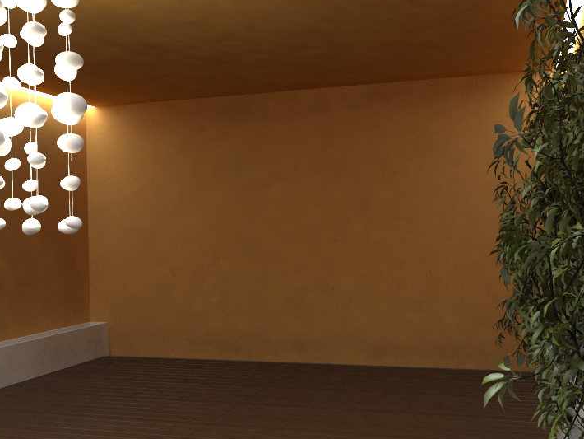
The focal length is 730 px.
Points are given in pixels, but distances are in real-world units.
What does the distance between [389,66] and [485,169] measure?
4.88 ft

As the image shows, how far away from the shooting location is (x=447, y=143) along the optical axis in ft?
24.8

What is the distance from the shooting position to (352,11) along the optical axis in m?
5.17

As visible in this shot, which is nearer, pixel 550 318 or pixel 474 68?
pixel 550 318

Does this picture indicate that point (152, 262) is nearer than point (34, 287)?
No

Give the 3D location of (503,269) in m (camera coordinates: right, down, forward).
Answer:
(0.57, 0.14, 1.97)

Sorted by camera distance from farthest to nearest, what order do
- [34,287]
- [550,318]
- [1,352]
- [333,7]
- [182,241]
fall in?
[182,241] > [34,287] > [1,352] > [333,7] > [550,318]

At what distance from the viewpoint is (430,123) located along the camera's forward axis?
761cm

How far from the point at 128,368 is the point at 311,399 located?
2497mm

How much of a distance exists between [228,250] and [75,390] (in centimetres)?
235

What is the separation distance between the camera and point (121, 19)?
207 inches

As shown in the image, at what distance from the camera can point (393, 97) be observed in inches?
304

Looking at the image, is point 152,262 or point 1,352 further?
point 152,262

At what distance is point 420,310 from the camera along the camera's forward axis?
7625mm

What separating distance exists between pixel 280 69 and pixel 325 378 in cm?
301

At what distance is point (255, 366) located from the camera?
7771mm

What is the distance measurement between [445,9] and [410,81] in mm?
2507

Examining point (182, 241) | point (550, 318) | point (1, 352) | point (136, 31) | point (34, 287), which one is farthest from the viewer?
point (182, 241)

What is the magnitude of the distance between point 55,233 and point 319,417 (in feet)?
13.6

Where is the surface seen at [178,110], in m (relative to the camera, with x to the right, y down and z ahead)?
(-1.32, -1.26, 8.51)

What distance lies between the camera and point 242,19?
532cm

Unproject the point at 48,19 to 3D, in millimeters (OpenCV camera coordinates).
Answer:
(-1730, -1422, 5220)

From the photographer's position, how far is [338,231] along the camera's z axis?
7.90 metres
